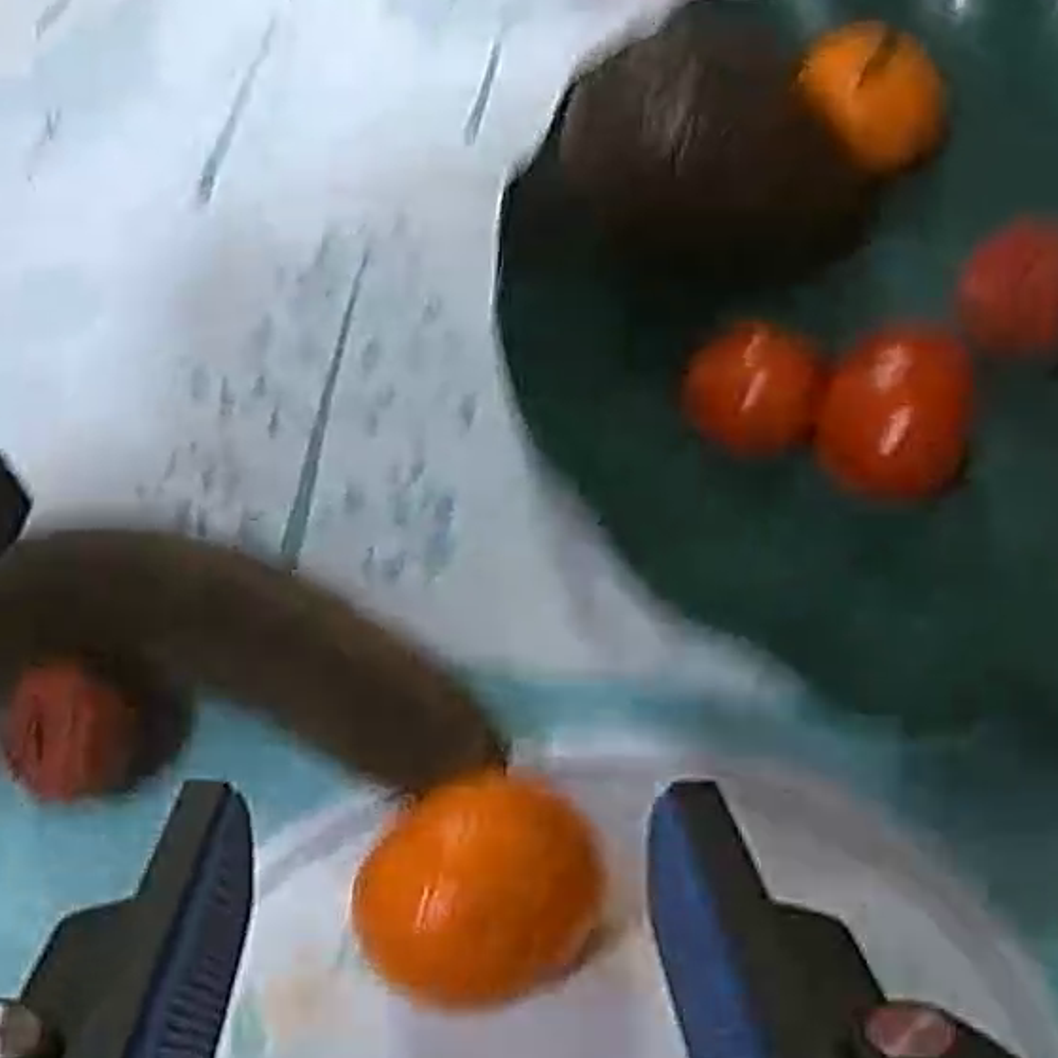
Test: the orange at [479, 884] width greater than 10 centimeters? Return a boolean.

false

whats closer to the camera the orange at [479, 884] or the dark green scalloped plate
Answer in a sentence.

That would be the orange.

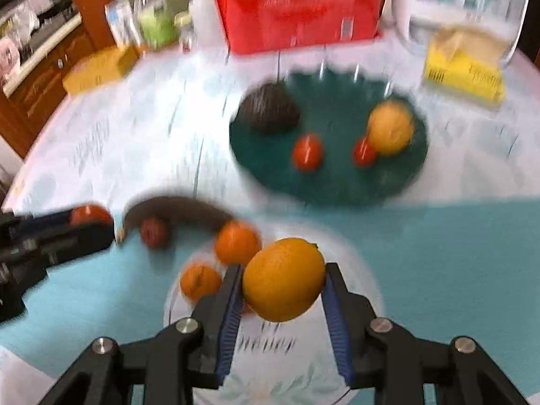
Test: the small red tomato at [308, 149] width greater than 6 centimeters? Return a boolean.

false

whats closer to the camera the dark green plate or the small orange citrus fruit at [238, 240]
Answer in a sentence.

That would be the small orange citrus fruit.

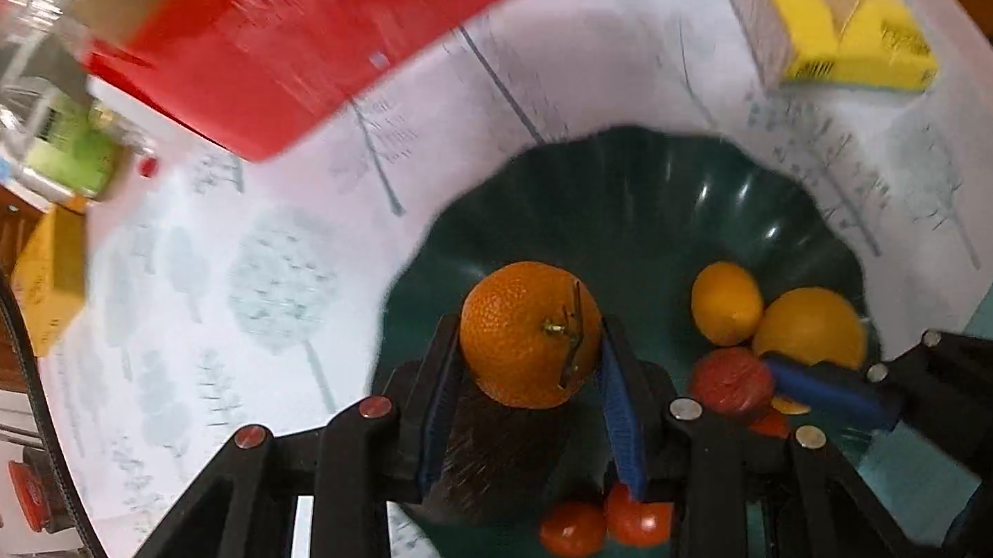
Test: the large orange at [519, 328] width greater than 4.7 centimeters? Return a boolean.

false

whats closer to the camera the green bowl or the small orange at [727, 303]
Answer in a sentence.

That would be the small orange.

